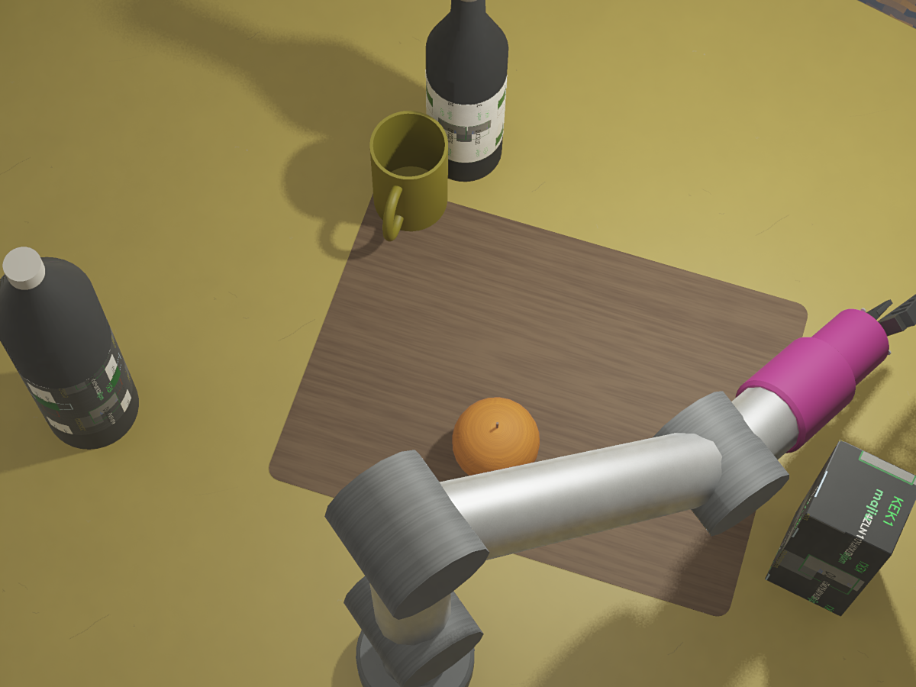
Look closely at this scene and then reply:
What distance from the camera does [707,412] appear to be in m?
1.420

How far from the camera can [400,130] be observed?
1.724 metres

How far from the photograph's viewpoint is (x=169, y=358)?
1715 millimetres

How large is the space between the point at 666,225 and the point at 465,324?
227 mm

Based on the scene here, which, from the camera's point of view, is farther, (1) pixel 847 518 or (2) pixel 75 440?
(2) pixel 75 440

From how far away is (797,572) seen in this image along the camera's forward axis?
158.0 cm

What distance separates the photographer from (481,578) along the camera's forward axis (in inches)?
64.32

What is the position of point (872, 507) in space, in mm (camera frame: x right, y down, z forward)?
(337, 133, 1455)

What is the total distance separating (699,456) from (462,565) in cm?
26.2

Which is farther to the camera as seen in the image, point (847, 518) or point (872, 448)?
point (872, 448)

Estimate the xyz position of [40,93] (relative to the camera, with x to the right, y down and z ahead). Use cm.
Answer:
(-42.5, -25.5, 182.7)

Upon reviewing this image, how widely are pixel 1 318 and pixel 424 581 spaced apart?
0.473 metres

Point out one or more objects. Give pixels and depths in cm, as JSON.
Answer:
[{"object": "box", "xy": [844, 528], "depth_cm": 144.7}]

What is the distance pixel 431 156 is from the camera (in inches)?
69.30

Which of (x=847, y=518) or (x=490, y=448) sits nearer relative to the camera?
(x=847, y=518)

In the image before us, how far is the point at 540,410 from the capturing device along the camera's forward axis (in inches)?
66.82

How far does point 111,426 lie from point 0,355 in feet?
0.496

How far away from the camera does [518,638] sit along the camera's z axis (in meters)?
1.612
